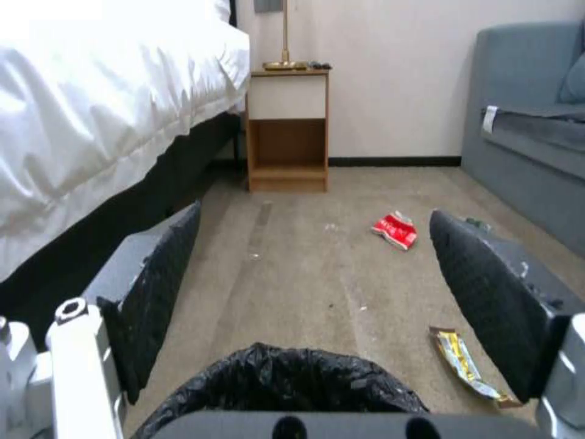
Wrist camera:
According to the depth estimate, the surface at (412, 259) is 0.98 meters from the camera.
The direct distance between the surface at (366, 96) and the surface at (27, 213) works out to 1.65 meters.
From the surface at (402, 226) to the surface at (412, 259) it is 0.13 meters.
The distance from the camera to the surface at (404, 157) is 1.80 meters.
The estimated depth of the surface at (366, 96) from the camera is 1.72 meters.
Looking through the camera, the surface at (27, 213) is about 0.35 meters away.
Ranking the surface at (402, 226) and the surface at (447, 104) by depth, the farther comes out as the surface at (447, 104).
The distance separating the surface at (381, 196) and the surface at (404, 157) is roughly 0.50 meters.
